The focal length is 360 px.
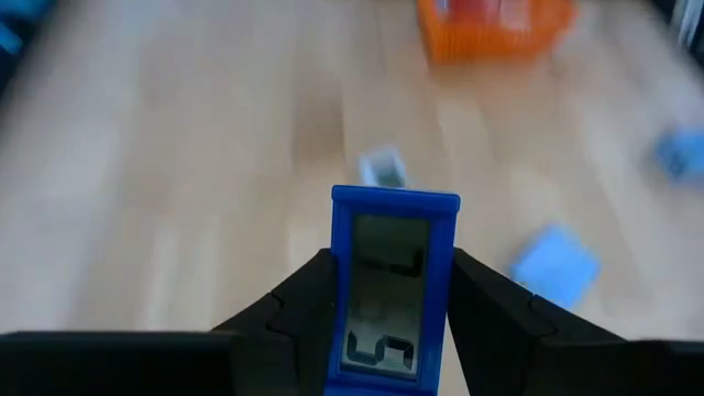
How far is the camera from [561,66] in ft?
1.339

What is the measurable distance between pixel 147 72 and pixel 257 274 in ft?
0.784

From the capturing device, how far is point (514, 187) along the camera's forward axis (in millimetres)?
315

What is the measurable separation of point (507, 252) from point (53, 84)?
42.8 cm

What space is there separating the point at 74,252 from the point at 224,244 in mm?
103

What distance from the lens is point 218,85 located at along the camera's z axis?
34.3 centimetres

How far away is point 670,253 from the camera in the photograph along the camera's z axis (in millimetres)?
297

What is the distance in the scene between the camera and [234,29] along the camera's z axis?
387 mm

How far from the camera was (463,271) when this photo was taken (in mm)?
87

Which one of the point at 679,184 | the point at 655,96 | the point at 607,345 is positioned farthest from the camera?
the point at 655,96

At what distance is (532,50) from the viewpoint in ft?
1.308

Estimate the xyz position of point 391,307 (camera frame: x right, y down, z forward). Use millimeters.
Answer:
(10, 28, 95)

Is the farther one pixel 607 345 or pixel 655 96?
pixel 655 96

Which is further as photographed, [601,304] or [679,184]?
[679,184]

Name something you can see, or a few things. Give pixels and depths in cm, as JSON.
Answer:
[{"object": "blue block", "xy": [557, 266], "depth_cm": 25.0}]

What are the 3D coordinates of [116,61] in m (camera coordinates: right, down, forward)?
(-0.236, -0.138, 0.347)

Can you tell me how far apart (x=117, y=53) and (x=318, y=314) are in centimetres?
40.0

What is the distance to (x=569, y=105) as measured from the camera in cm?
37.7
